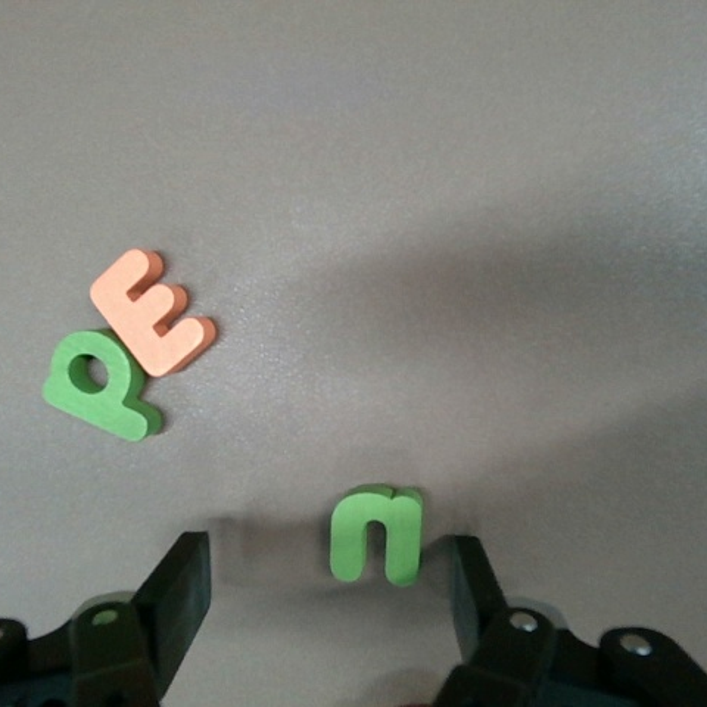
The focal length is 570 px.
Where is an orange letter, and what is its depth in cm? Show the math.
Pixel: (140, 310)
Edges: (112, 263), (190, 359)
Span in pixels = √((190 - 112)² + (359 - 263)²) = 124 px
Actual span ≈ 3.3 cm
Depth = focal length × actual span / span in pixels = 570 × 3.3 / 124 = 15.2 cm
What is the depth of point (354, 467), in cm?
15.5
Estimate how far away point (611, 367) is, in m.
0.14
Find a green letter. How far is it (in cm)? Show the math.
Pixel: (111, 405)
Edges: (91, 424), (125, 350)
Span in pixels = √((125 - 91)² + (424 - 350)²) = 81 px
Actual span ≈ 2.3 cm
Depth = focal length × actual span / span in pixels = 570 × 2.3 / 81 = 16.2 cm
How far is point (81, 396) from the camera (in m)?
0.16
